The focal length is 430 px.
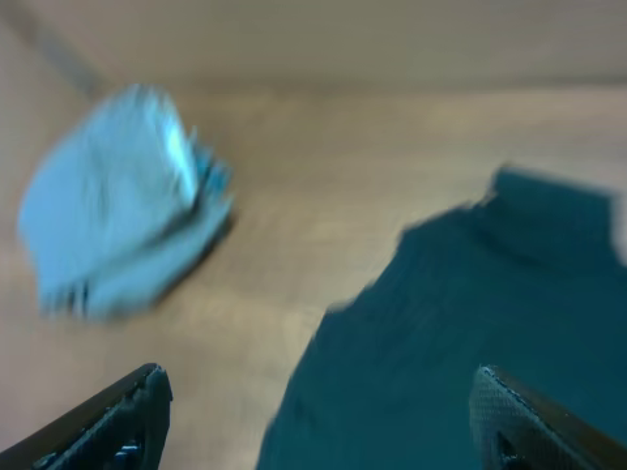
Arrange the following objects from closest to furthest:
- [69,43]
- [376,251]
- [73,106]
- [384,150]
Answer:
1. [376,251]
2. [384,150]
3. [69,43]
4. [73,106]

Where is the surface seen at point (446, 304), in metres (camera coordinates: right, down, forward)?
(0.146, 0.077, 0.465)

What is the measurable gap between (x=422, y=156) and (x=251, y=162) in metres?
0.266

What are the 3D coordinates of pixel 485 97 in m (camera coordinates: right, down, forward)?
(0.243, -0.194, 0.591)

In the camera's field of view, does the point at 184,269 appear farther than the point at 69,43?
No

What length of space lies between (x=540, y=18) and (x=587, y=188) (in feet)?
0.679

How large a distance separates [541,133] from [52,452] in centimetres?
60.0

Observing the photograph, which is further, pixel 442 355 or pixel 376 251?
pixel 376 251

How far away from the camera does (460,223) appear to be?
1.667 ft

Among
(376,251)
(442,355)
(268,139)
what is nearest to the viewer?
(442,355)

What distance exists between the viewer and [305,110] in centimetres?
69.6

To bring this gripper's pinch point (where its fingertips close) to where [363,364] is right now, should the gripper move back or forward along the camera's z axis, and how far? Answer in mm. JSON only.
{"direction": "forward", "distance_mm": 367}

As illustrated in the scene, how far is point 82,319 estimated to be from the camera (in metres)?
0.622

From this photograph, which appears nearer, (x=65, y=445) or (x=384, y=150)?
(x=65, y=445)

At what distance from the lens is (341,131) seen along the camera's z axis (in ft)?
2.119

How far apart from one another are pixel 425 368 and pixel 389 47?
1.394 feet

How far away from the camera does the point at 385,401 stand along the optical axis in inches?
17.15

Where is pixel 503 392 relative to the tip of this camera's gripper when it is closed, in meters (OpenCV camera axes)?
(0.035, -0.005, -0.016)

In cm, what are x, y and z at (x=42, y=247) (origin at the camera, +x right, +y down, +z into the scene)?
(-35.3, 1.6, 55.3)

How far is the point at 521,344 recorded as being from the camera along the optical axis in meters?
0.422

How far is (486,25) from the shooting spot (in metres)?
0.513

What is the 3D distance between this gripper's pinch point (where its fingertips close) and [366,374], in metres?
0.383

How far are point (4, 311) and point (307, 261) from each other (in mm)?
517

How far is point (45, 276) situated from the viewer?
1.765ft

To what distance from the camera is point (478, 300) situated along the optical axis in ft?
1.498

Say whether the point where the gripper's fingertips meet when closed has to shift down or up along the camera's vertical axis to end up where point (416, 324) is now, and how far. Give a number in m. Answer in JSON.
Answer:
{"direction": "down", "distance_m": 0.064}

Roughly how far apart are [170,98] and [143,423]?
848mm
